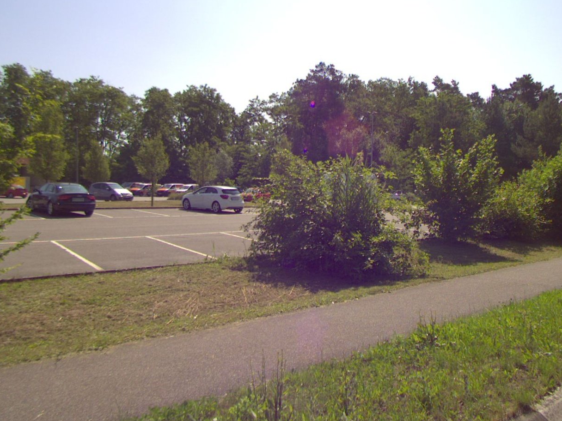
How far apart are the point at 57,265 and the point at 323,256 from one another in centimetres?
550

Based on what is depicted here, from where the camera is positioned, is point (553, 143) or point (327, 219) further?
point (553, 143)

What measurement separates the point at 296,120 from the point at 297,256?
2586 inches

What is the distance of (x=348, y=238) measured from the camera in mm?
9802

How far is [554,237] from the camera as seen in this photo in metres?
18.3

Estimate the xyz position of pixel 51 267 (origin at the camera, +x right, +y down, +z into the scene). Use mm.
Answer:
(-4469, 1077, 9134)

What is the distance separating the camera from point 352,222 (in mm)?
10216

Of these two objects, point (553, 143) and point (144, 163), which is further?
point (553, 143)

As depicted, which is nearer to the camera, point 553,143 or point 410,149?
point 553,143

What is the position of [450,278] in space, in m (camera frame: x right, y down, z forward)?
(3.46, 1.32, 9.28)

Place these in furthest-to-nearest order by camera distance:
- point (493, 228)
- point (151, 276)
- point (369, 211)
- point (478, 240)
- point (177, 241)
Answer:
point (493, 228) > point (478, 240) > point (177, 241) > point (369, 211) > point (151, 276)

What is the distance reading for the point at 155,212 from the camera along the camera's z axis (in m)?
23.7

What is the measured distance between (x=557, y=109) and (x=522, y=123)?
35.2 feet

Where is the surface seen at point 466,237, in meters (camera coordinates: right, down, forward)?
(6.23, 0.86, 15.21)

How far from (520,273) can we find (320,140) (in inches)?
2349

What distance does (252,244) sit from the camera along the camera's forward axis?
1059cm

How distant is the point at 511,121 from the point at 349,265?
179ft

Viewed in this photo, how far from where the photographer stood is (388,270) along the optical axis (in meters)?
10.5

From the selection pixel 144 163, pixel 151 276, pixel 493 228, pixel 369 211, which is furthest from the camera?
pixel 144 163

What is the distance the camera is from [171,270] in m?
9.21

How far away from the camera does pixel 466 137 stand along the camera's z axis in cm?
5371

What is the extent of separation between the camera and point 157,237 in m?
14.3

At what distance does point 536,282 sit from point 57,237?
40.2 feet
